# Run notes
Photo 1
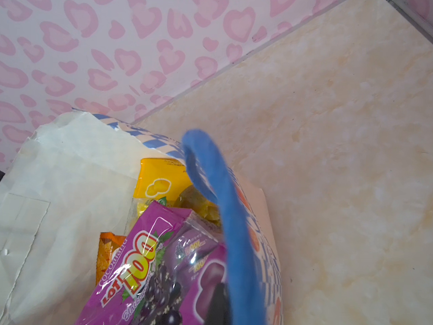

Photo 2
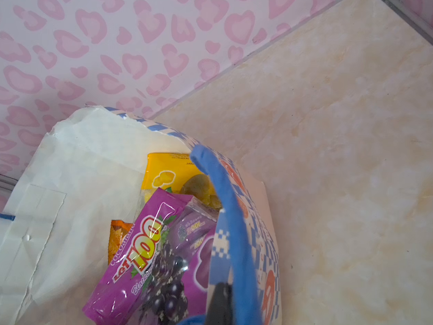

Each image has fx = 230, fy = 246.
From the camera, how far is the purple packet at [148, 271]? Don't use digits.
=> Nine inches
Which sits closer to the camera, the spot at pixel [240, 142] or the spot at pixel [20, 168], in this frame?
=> The spot at pixel [240, 142]
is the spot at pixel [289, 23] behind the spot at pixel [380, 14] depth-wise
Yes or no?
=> Yes
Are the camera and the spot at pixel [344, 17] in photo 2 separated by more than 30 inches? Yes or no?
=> No
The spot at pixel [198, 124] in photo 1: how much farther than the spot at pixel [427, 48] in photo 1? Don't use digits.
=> Seven inches
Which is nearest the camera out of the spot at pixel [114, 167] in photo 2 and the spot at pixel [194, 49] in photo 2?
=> The spot at pixel [114, 167] in photo 2
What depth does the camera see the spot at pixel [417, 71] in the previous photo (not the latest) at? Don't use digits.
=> Thirteen inches
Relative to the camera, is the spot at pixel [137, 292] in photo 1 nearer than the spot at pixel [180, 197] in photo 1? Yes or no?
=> Yes
